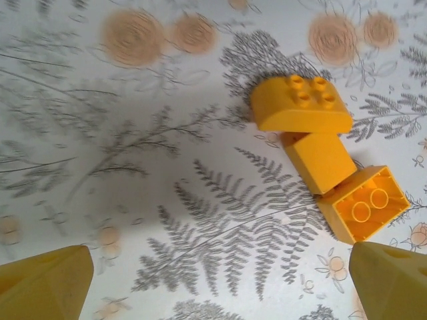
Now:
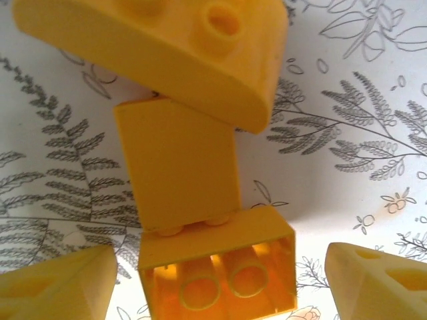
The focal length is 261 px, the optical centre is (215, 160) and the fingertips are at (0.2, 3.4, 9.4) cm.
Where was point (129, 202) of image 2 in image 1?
[302, 192]
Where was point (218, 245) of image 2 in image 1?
[357, 184]
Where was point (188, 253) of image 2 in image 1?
[347, 193]
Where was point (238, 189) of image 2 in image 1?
[351, 159]
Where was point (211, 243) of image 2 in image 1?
[354, 185]
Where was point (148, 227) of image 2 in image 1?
[323, 190]
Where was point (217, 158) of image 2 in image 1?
[338, 149]
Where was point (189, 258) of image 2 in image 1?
[349, 194]
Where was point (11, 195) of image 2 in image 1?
[255, 207]
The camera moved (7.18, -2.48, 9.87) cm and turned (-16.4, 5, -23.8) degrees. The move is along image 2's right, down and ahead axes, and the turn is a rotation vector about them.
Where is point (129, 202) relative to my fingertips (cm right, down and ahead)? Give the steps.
Same point in image 1: (302, 192)
Lens distortion: small
Without the rotation = (302, 192) rotated by (16.4, -5, 23.8) degrees = (273, 146)
Shift in x = 273 - 129 = 144 px
Pixels from centre = 273 - 215 = 58 px
Depth = (focal length · move right - pixels from centre · move ahead) / shift = (261 · 7.18 - 58 · 9.87) / 144 = (1873.98 - 572.46) / 144 = 1301.52 / 144 = 9.0 cm
Right of the camera = (x - centre x) · depth / focal length = (129 - 215) · 9.0 / 261 = -3.0 cm
Down from the camera = (y - centre y) · depth / focal length = (202 - 160) · 9.0 / 261 = 1.4 cm
Offset = (right, down, depth) - fingertips = (-3.0, 1.4, 9.0) - (0.2, 3.4, 9.4) = (-3.2, -2.0, -0.4) cm
Would the fingertips close on that exact spot? no
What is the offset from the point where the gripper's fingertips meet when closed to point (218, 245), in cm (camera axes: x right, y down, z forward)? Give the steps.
Same point in image 1: (357, 184)
Lens distortion: small
Without the rotation = (357, 184) rotated by (16.4, -5, 23.8) degrees = (322, 160)
Shift in x = 322 - 218 = 104 px
Pixels from centre = 322 - 215 = 107 px
Depth = (focal length · move right - pixels from centre · move ahead) / shift = (261 · 7.18 - 107 · 9.87) / 104 = (1873.98 - 1056.09) / 104 = 817.89 / 104 = 7.9 cm
Right of the camera = (x - centre x) · depth / focal length = (218 - 215) · 7.9 / 261 = 0.1 cm
Down from the camera = (y - centre y) · depth / focal length = (245 - 160) · 7.9 / 261 = 2.6 cm
Offset = (right, down, depth) - fingertips = (0.1, 2.6, 7.9) - (0.2, 3.4, 9.4) = (-0.1, -0.8, -1.5) cm
Would the fingertips close on that exact spot? maybe
